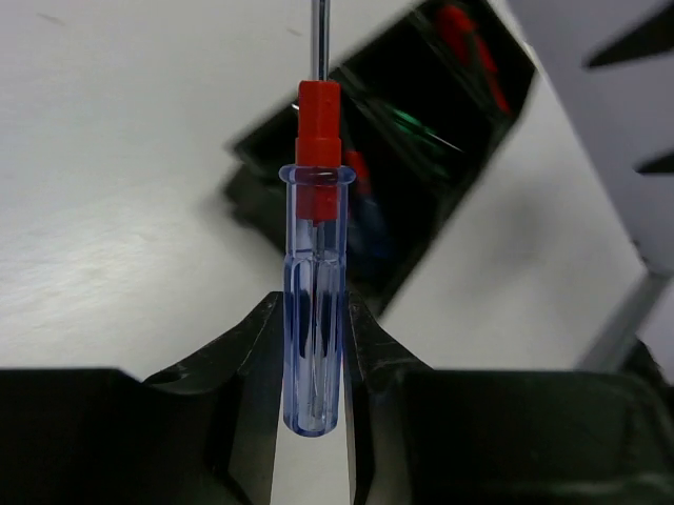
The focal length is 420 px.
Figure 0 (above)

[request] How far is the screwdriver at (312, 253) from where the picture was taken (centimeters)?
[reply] about 12.9 centimetres
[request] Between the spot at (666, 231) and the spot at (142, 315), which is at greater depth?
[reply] the spot at (666, 231)
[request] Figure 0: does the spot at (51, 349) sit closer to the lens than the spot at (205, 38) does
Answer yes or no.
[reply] yes
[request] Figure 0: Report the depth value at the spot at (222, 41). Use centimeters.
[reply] about 36.7 centimetres
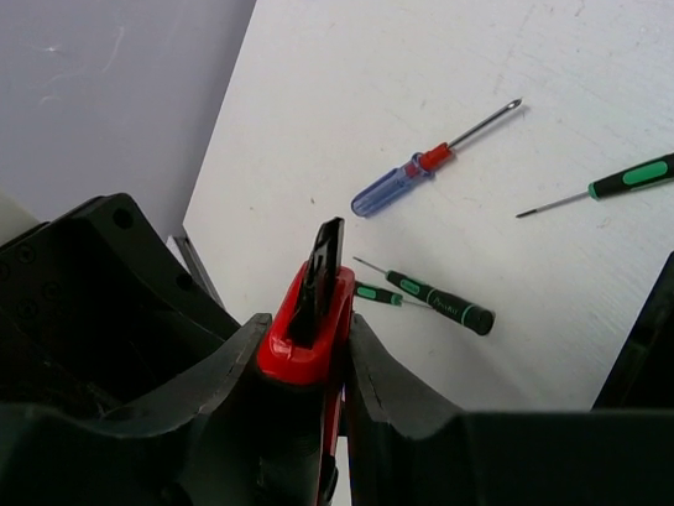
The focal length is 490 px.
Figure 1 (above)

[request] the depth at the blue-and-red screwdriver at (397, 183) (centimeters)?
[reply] about 38.1 centimetres
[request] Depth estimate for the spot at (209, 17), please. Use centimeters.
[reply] about 60.6 centimetres
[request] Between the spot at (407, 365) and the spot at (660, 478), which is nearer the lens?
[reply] the spot at (660, 478)
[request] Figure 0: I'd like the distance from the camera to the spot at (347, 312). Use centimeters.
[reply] about 12.2 centimetres
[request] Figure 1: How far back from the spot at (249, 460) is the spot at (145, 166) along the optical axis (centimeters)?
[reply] about 58.6 centimetres
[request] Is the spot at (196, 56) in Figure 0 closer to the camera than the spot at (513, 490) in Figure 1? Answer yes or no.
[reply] no
